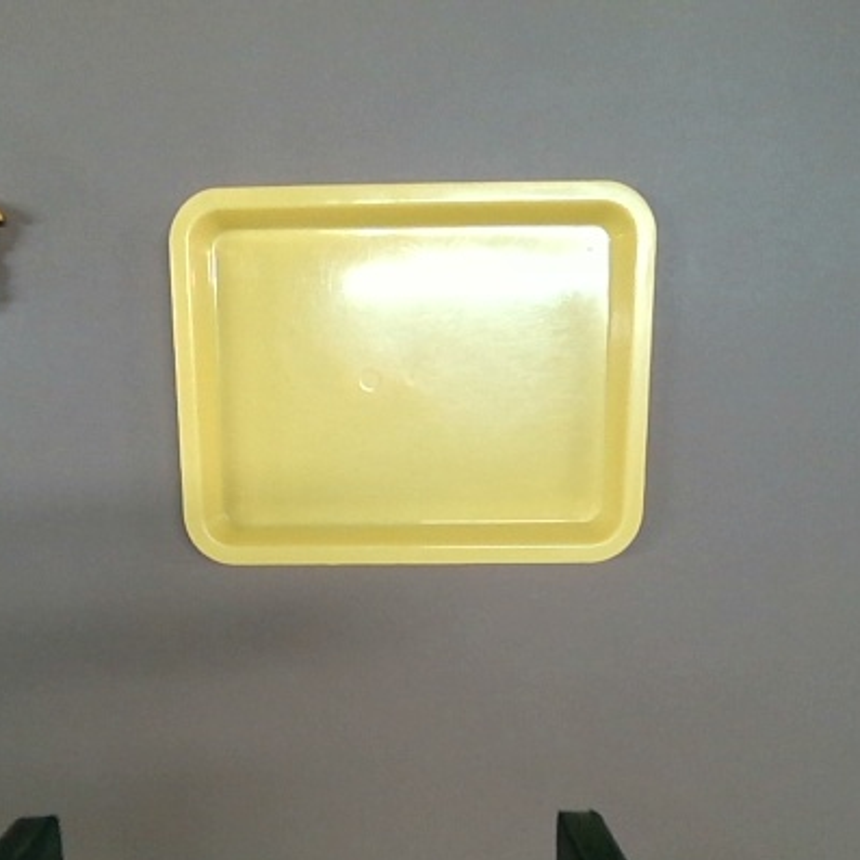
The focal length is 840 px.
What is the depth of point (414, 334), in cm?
61.0
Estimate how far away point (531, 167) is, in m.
0.585
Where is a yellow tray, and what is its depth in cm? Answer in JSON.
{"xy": [412, 371], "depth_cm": 61.5}
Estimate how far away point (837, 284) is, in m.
0.591
